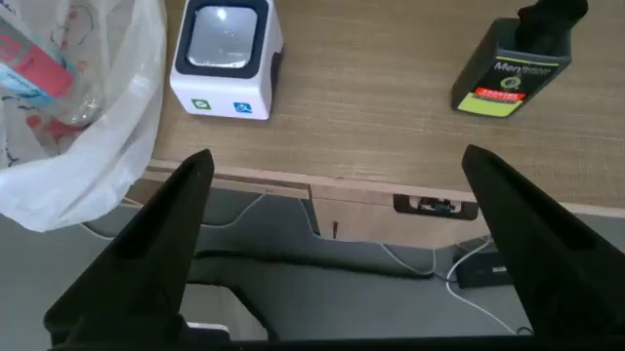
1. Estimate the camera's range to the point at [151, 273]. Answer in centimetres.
7.3 cm.
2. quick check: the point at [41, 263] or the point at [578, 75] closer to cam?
The point at [578, 75].
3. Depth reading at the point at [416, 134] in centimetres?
35.3 cm.
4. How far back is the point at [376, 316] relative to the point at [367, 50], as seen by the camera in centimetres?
55.9 cm.
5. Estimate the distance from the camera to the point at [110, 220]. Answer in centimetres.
107.3 cm.
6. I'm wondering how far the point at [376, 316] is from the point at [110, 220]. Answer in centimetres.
92.2 cm.
